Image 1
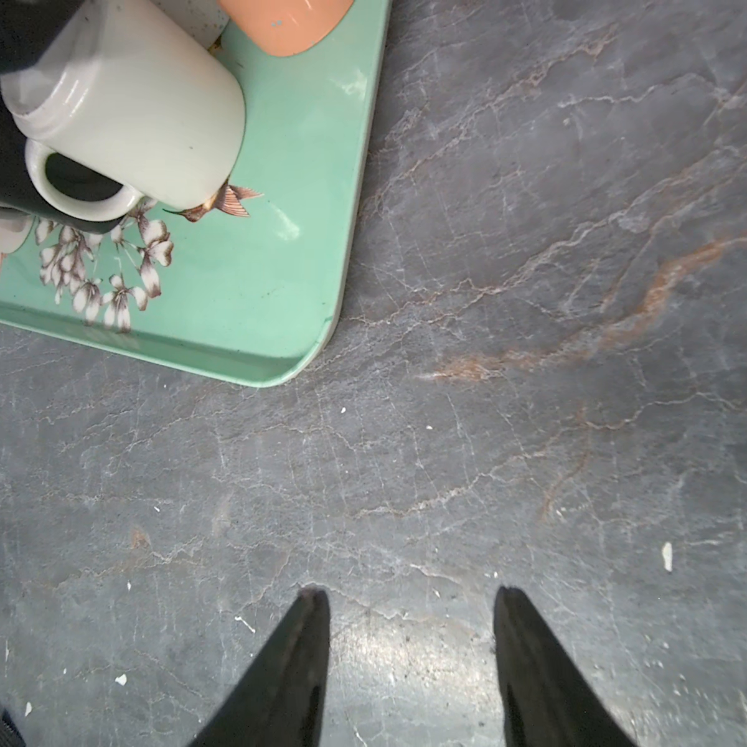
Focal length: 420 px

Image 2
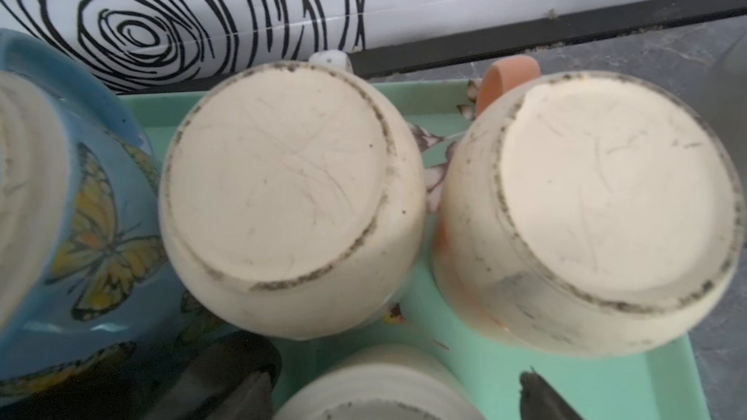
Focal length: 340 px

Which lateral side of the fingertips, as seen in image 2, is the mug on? Right
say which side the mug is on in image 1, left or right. Left
